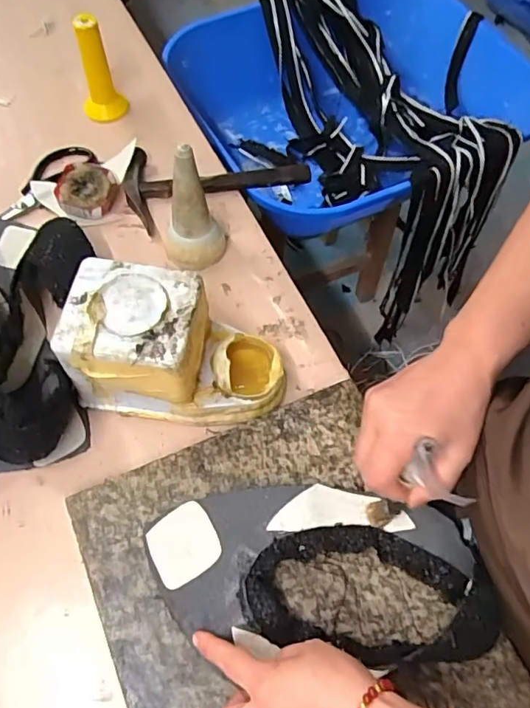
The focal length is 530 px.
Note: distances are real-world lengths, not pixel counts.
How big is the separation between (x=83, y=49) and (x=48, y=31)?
0.231m

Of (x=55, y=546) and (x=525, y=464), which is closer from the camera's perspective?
(x=525, y=464)

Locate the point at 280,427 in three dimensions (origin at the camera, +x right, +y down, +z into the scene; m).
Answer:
(0.015, 0.072, 0.519)

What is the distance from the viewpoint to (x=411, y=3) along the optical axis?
3.779 feet

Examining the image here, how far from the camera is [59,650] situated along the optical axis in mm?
437

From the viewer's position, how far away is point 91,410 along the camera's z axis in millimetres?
537

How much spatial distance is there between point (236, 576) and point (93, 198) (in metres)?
0.479

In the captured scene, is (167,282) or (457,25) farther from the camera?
(457,25)

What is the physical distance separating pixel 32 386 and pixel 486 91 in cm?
97.4

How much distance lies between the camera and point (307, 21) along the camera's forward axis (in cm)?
108.1

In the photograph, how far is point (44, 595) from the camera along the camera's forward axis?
45.6 centimetres

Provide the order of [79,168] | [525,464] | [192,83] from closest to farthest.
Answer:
[525,464]
[79,168]
[192,83]

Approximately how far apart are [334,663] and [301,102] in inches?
41.43

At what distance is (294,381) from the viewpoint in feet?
1.857

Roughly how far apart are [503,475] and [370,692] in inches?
6.23

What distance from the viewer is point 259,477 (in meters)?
0.494

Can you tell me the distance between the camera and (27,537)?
0.480 meters

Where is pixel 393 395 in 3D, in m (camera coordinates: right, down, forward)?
(0.090, 0.029, 0.377)

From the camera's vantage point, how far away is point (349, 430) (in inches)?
20.60

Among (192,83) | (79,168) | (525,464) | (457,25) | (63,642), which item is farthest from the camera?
(457,25)

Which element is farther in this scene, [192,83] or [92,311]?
[192,83]

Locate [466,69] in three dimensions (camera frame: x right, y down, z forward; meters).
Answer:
(0.385, -0.542, 1.051)

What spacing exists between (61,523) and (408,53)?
1.165m
